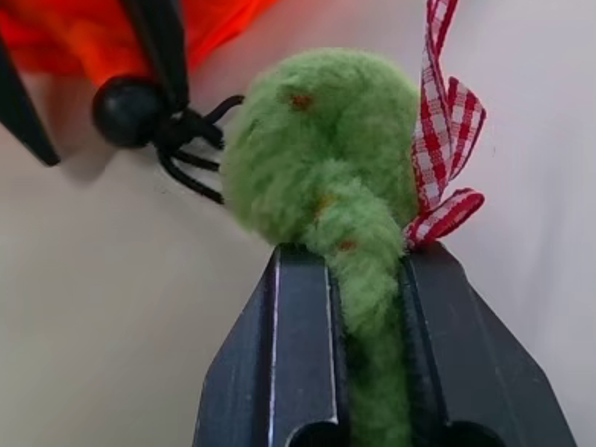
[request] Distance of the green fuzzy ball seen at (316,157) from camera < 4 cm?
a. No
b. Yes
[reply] a.
